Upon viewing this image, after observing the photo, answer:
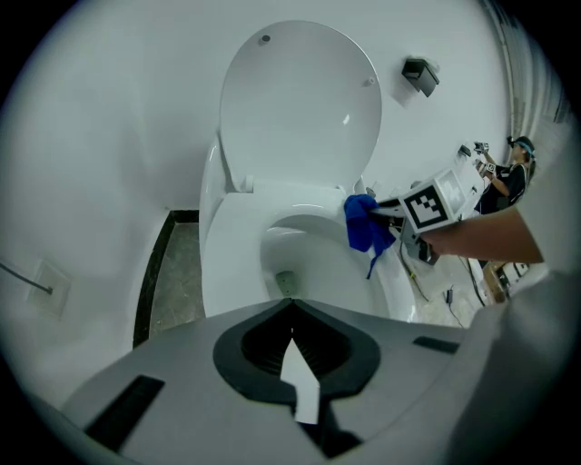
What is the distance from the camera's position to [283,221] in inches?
11.82

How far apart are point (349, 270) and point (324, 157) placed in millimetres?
288

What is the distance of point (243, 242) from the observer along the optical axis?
7.91 inches

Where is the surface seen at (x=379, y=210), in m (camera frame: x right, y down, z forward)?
(0.185, -0.045, 0.252)

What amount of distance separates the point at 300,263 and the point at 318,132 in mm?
369

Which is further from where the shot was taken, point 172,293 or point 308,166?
point 172,293

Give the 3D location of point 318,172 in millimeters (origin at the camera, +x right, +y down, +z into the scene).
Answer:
(69, -148, 319)

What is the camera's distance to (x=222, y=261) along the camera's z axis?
0.566ft

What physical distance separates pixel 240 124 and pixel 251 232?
8.11 inches

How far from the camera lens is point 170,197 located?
517 mm

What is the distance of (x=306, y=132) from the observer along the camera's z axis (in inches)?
10.13

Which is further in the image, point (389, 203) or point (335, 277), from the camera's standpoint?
point (335, 277)

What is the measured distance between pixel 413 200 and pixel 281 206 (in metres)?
0.223

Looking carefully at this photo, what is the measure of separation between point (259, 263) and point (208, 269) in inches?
2.70

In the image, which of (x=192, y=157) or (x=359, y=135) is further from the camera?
(x=192, y=157)

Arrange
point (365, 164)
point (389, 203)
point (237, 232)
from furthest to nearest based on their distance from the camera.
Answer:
point (365, 164) → point (389, 203) → point (237, 232)

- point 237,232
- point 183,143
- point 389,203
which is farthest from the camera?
point 183,143

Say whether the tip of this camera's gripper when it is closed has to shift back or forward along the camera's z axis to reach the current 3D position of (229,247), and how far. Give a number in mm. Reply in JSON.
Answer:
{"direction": "forward", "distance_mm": 77}

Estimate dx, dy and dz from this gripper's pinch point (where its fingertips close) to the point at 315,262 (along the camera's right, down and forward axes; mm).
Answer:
(68, 38, 297)

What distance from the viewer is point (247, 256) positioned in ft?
0.621

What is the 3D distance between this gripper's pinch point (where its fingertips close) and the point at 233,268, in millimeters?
104

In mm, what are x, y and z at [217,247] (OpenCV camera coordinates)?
(-104, 22, 181)

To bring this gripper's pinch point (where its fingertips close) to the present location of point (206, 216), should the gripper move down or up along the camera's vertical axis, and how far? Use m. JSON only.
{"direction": "up", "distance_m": 0.079}

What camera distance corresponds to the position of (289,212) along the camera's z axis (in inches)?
10.81

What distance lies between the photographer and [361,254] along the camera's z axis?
0.295 metres

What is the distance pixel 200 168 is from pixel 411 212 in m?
0.678

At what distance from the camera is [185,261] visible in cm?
51.7
